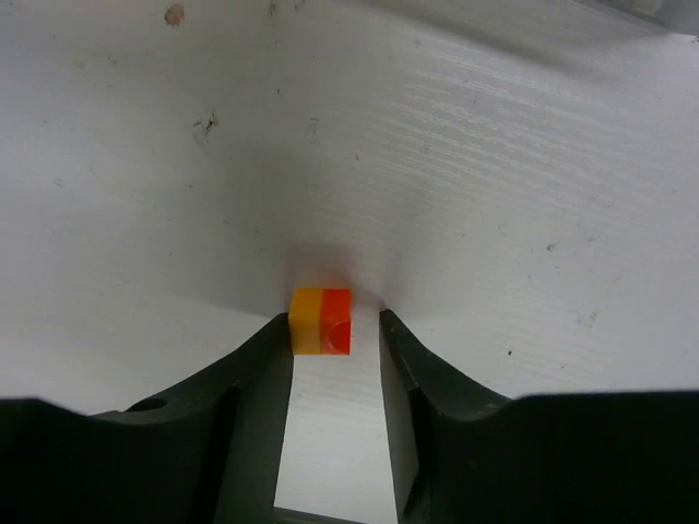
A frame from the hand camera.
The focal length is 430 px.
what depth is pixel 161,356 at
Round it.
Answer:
Around 7 inches.
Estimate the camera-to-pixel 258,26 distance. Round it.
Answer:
Around 4 inches.
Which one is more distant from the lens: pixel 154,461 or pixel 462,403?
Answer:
Pixel 462,403.
